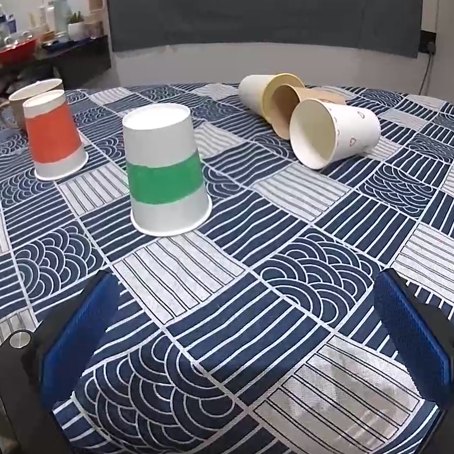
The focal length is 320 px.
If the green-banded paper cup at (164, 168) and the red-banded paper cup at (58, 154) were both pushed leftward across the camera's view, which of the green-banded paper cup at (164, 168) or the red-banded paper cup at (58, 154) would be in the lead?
the red-banded paper cup
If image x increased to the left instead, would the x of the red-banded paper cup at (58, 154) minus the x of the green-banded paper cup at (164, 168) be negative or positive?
positive
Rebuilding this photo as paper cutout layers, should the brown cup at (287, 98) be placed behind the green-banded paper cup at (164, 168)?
yes
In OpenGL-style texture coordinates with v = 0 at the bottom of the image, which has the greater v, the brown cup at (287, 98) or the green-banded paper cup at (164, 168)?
the brown cup
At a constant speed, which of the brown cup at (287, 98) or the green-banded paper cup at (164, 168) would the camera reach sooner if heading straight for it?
the green-banded paper cup
